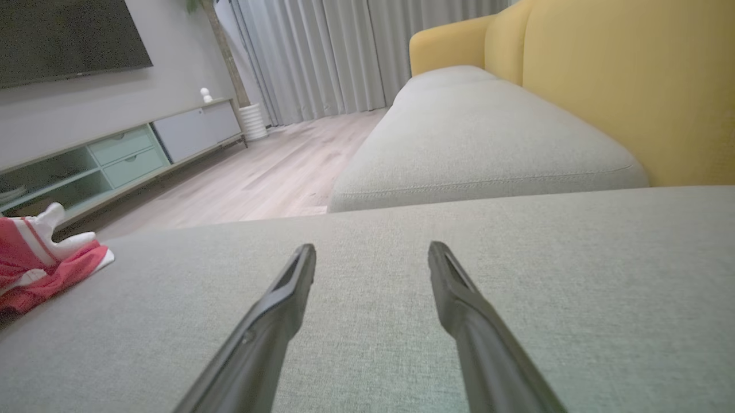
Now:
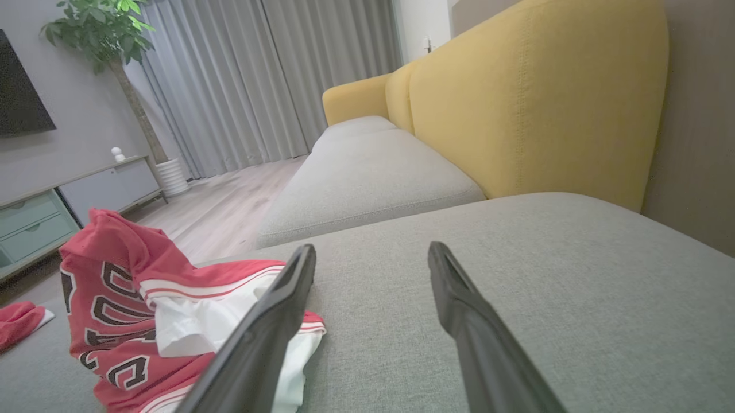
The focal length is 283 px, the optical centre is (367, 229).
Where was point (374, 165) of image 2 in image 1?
[482, 120]
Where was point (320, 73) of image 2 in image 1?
[409, 15]
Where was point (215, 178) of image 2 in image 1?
[292, 126]
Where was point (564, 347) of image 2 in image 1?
out of view
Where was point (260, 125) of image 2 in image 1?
[339, 73]
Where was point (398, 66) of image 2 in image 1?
[504, 6]
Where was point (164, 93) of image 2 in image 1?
[250, 35]
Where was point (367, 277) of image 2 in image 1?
[519, 297]
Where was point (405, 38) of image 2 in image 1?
out of view
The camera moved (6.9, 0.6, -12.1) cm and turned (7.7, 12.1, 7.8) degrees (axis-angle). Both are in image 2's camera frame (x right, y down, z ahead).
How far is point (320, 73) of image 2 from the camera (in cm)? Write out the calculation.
Same point in image 1: (409, 15)
Lens distortion: small
Without the rotation = (409, 15) rotated by (-7.7, -12.1, -7.8) degrees = (323, 70)
Disparity in x = 323 − 320 = 3 px, too small to triangulate
Estimated depth ≈ 335.6 cm
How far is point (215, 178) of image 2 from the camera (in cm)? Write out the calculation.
Same point in image 1: (292, 126)
Lens distortion: small
Without the rotation = (292, 126) rotated by (-7.7, -12.1, -7.8) degrees = (216, 176)
Disparity in y = 176 − 178 = -2 px, too small to triangulate
Estimated depth ≈ 358.7 cm
